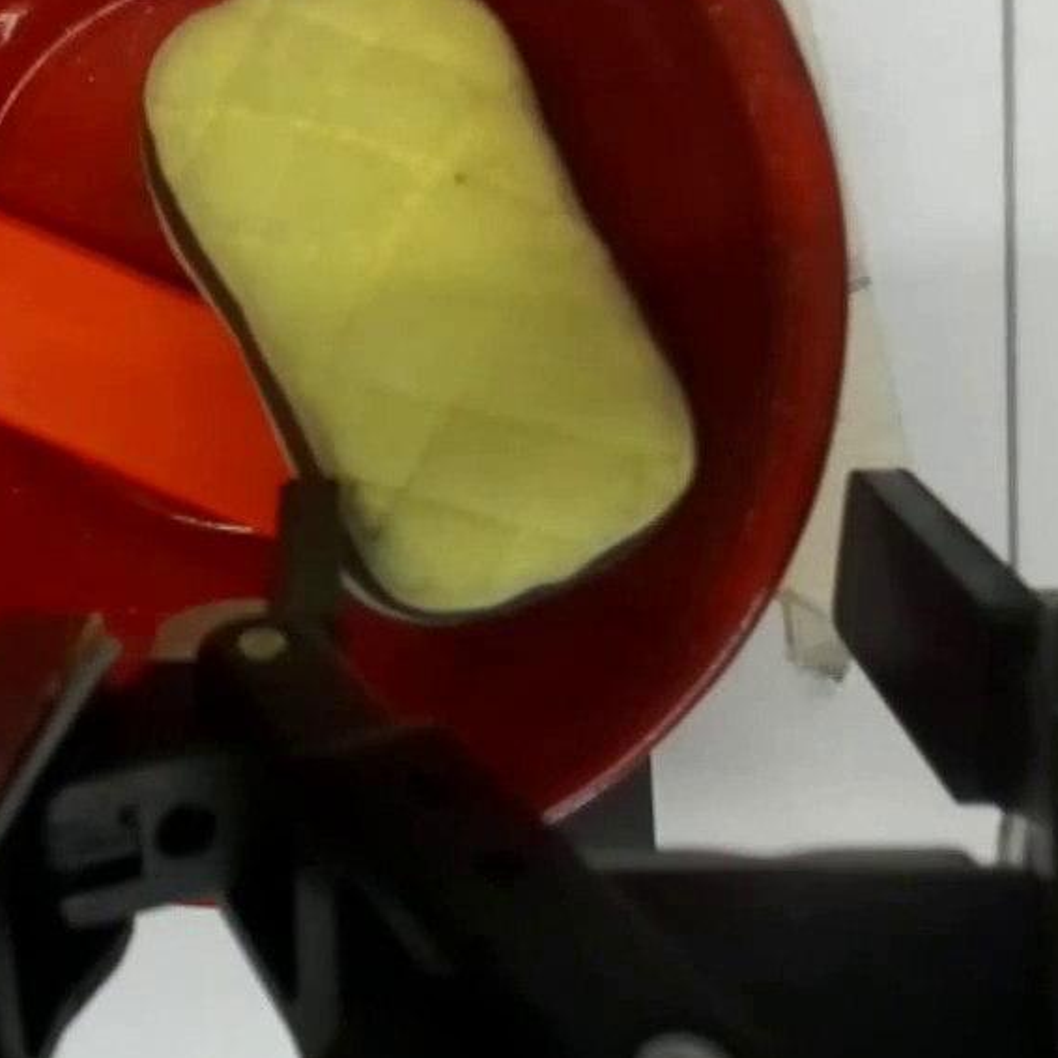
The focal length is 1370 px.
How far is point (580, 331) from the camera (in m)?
0.162
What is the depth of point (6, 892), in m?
0.097
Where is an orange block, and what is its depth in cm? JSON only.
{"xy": [12, 320], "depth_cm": 20.1}
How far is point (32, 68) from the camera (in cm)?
21.1
